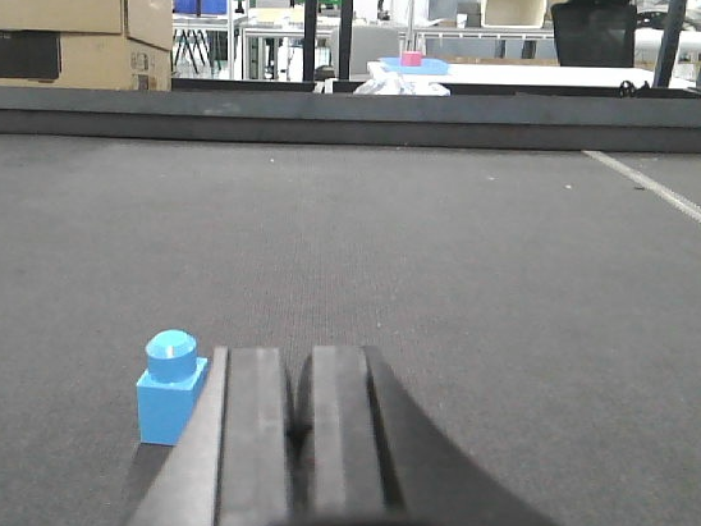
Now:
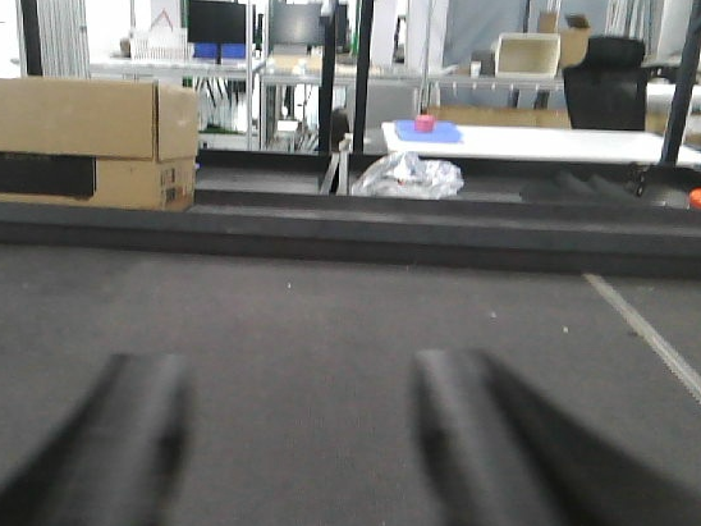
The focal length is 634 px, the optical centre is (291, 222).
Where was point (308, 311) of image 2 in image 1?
[293, 177]
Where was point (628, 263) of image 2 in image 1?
[631, 137]
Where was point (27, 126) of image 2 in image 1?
out of view
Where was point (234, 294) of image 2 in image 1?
[213, 167]
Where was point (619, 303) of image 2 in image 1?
[623, 169]
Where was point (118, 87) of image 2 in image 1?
out of view
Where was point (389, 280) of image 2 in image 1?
[379, 156]
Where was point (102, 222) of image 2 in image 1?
[69, 105]
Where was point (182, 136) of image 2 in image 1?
[154, 21]
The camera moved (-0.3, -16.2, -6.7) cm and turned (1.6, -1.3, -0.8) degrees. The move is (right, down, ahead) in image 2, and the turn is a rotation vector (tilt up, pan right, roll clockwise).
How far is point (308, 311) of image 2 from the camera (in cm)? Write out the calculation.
Same point in image 1: (293, 177)
Lens distortion: small
With the camera's turn undone = (293, 177) rotated by (-1.6, 1.3, 0.8) degrees = (308, 195)
Shift in y = 195 - 311 = -116 px
Pixels from centre = 195 - 222 = -27 px
Depth = (focal length × move down - pixels from centre × move ahead) / shift = (634 × (-16.2) - (-27) × (-6.7)) / (-116) = (-10270.8 - 180.9) / (-116) = -10451.7 / (-116) = 90.1 cm
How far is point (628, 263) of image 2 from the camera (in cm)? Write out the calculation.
Same point in image 1: (631, 137)
Lens distortion: small
With the camera's turn undone = (631, 137) rotated by (-1.6, 1.3, 0.8) degrees = (650, 159)
Shift in y = 159 - 263 = -104 px
Pixels from centre = 159 - 222 = -63 px
Depth = (focal length × move down - pixels from centre × move ahead) / shift = (634 × (-16.2) - (-63) × (-6.7)) / (-104) = (-10270.8 - 422.1) / (-104) = -10692.9 / (-104) = 102.8 cm
